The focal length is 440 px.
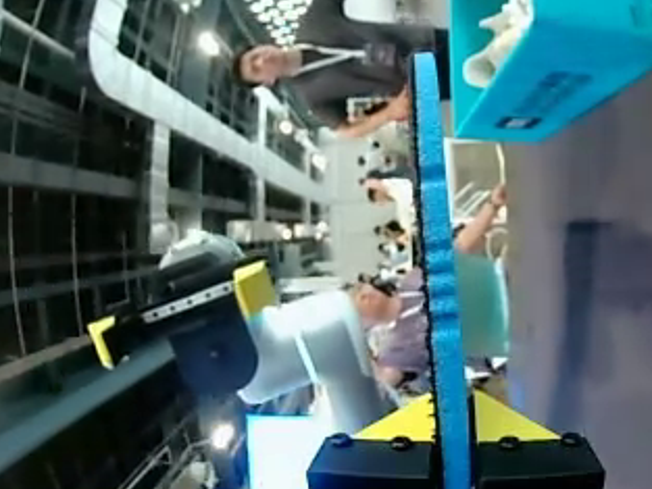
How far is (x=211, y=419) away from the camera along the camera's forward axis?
6721 mm

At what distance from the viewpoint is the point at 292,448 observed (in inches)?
84.34

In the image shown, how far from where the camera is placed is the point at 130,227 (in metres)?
5.638

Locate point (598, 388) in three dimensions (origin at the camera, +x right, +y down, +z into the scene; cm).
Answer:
(31.6, 18.0, 43.2)

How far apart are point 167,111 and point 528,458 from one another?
6507 mm

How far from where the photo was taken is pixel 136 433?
5.111 meters

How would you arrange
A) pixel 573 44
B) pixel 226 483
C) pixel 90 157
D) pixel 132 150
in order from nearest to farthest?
pixel 573 44 → pixel 90 157 → pixel 132 150 → pixel 226 483

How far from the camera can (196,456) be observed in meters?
6.276

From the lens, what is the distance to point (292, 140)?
7.736 metres

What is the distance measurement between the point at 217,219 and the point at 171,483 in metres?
4.210

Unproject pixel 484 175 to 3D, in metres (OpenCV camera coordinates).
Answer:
(0.814, -0.362, 2.152)

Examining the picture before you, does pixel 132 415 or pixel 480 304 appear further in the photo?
pixel 132 415

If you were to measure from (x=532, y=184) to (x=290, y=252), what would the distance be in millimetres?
7197

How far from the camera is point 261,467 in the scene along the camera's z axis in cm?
213.1

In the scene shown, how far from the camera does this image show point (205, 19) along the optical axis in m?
6.366

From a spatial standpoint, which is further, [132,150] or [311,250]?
[311,250]

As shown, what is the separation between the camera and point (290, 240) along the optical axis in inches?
307.08

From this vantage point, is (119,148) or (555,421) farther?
(119,148)

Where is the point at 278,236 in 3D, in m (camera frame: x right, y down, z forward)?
(-0.860, -0.143, 7.786)

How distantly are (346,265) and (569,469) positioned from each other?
275.19 inches

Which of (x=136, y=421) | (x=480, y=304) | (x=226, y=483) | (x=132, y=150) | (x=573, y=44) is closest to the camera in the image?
(x=573, y=44)

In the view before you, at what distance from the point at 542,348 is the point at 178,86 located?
671.7cm

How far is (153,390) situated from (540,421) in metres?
5.956
